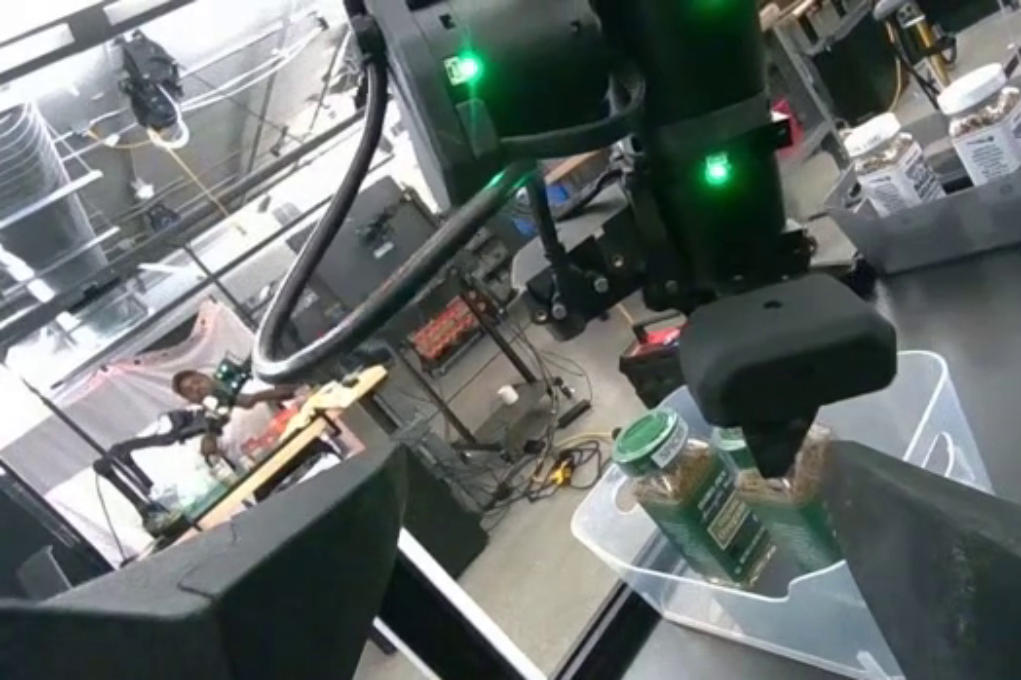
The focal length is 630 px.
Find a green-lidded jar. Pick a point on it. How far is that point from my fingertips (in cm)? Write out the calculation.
Where the fingertips would meet: at (619, 466), depth: about 11.0 cm
Green-lidded jar: at (696, 507), depth: about 34.2 cm
Ahead = object depth - fingertip depth = 34.2 - 11.0 = 23.2 cm
Right of the fingertips: about 6.3 cm
Down from the fingertips: about 6.3 cm
Distance = sqrt(ahead^2 + right^2 + down^2) = sqrt(23.2^2 + 6.3^2 + 6.3^2) = 24.9 cm
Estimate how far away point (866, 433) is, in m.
0.35
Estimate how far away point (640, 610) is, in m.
0.40
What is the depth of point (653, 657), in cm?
36.9
